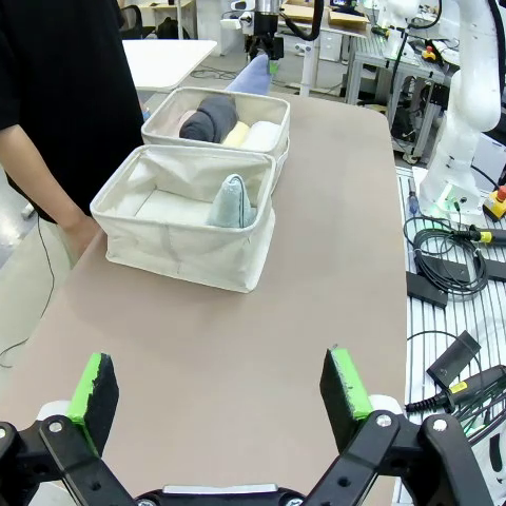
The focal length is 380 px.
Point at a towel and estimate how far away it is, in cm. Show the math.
Pixel: (214, 120)
Endpoints: (197, 110), (227, 134)
Apparent span = √((227 - 197)² + (134 - 110)²) = 38 px
True span ≈ 8.0 cm
Distance from the camera = focal length × true span / apparent span = 380 × 8.0 / 38 = 80.0 cm
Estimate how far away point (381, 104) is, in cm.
263.5
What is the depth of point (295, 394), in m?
0.510
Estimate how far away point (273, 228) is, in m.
0.720
